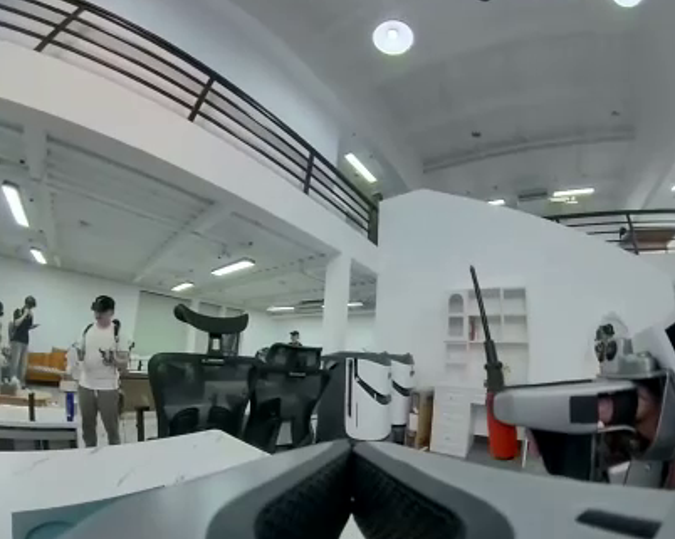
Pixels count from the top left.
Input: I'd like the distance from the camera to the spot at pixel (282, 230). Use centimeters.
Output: ~303.1 cm
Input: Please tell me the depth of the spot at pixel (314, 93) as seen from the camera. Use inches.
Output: ~148.0 in
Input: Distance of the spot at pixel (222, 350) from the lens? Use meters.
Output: ~1.046 m
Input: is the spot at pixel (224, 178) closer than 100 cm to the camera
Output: no
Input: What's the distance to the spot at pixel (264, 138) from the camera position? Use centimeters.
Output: ~282.8 cm
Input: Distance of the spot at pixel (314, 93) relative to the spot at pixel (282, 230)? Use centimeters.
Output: ~246.3 cm
